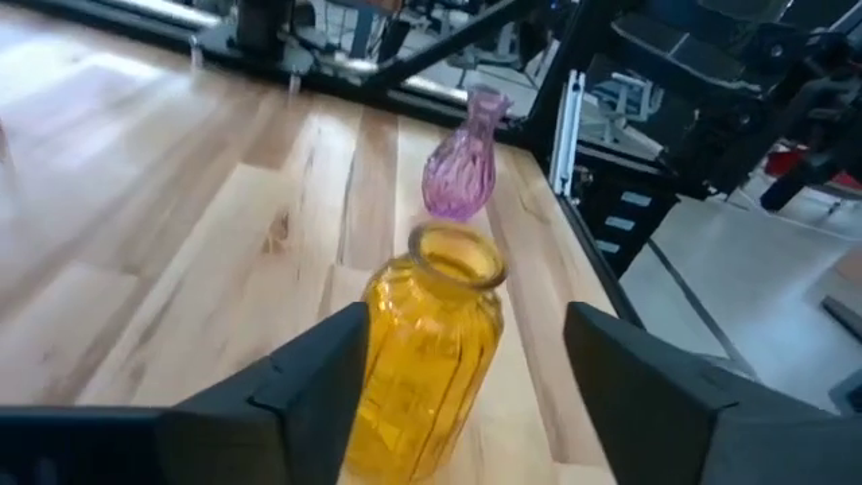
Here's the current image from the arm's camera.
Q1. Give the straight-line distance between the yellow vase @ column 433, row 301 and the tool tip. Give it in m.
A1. 0.043 m.

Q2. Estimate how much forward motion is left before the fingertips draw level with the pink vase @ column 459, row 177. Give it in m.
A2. 0.254 m.

